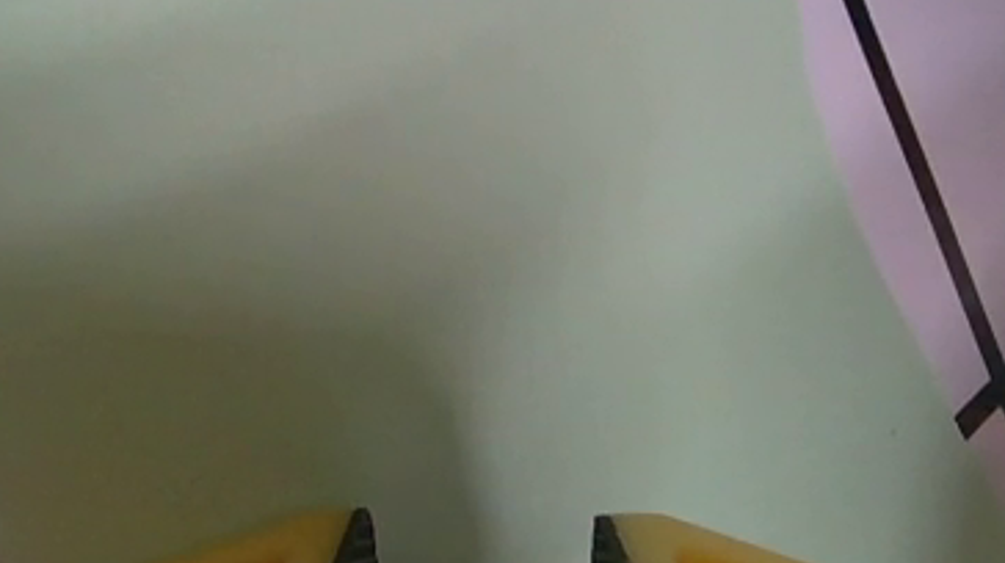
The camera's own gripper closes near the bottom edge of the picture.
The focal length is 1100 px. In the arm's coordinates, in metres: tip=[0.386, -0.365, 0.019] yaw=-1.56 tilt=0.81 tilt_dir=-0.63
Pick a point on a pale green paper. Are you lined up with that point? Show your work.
Pale green paper: at (247, 4)
Where the gripper would land if lowered straight down: (436, 546)
Gap right in the picture ~ -0.021 m
Gap up in the picture ~ 0.048 m
Picture right, in the arm's axes = (cos(yaw), sin(yaw)) = (cos(-1.56), sin(-1.56)) = (0.011, -1.000)
Picture up, in the arm's axes = (-sin(yaw), cos(yaw)) = (1.000, 0.011)
Move = gap right * picture right + gap up * picture up = -0.021 * (0.011, -1.000) + 0.048 * (1.000, 0.011) = (0.048, 0.022) m
New position = tip + move = (0.386, -0.365) + (0.048, 0.022) = (0.434, -0.343) m
Length of the move = sqrt(0.048**2 + 0.022**2) = 0.053 m
Lined up (within 0.02 m)? 0.053 >= 0.02, so no
